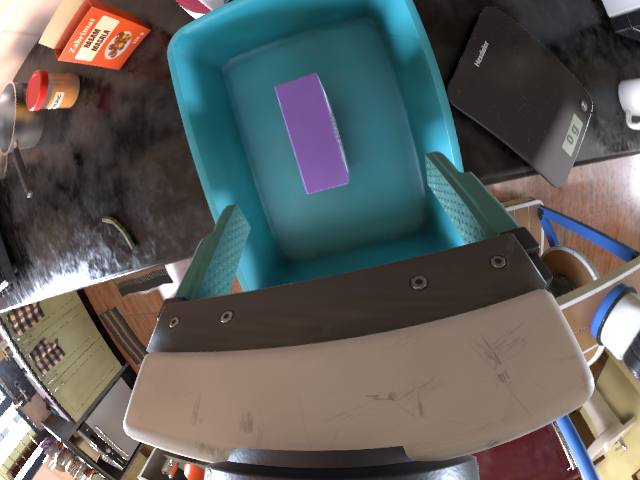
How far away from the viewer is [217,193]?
0.240 meters

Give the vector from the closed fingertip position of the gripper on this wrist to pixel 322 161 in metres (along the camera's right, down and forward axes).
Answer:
(-0.005, -0.028, 0.035)

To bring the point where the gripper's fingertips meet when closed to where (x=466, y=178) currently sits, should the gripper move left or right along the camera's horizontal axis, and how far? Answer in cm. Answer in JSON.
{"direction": "right", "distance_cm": 5.8}

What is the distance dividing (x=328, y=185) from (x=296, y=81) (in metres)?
0.080

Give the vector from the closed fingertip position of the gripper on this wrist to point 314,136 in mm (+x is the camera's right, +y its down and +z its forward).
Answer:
(-10, -45, 29)

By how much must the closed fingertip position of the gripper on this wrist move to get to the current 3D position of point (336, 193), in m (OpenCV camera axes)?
(0.013, -0.028, 0.168)

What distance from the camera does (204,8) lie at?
205 mm

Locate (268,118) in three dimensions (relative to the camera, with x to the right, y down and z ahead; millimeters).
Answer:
(-62, -146, 294)

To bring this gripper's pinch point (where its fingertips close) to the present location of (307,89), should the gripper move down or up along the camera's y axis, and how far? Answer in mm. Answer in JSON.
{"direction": "up", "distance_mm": 78}

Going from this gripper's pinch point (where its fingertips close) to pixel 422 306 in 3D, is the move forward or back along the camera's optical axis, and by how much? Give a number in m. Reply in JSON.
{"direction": "back", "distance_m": 0.097}

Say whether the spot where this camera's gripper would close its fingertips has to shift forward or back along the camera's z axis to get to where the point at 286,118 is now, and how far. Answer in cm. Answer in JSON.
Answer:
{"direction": "forward", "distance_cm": 2.7}

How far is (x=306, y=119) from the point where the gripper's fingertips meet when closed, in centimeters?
6.5

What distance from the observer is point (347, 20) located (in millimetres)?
240

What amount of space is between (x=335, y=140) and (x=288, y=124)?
0.117 ft

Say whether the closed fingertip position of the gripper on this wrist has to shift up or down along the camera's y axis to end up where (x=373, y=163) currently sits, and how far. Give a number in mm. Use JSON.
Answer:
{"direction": "up", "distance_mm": 62}

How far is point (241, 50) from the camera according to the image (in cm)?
25.6

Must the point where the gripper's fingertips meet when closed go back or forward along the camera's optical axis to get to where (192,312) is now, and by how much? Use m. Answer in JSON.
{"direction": "back", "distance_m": 0.077}

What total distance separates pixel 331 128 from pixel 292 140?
29 millimetres

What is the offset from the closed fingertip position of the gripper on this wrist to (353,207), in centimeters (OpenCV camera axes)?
(3.4, -1.2, 17.1)

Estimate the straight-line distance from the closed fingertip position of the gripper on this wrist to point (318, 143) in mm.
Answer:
52
